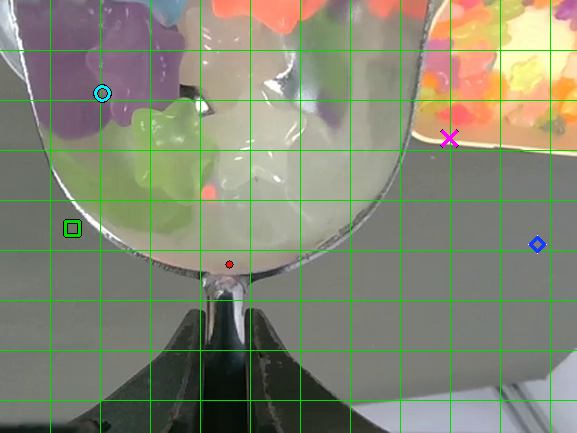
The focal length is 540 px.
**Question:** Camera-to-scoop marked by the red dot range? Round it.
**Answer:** I'd estimate 11 centimetres.

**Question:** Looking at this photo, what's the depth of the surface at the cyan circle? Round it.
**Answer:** Maybe 10 centimetres.

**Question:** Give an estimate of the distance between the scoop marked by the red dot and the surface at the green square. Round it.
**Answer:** Somewhere around 25 centimetres.

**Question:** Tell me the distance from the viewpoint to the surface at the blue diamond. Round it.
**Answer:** Depth: 51 centimetres.

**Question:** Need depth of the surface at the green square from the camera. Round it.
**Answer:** 33 centimetres from the camera.

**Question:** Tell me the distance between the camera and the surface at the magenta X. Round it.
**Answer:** Roughly 35 centimetres from the viewpoint.

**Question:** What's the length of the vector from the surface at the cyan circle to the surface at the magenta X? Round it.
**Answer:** It comes to 28 centimetres.

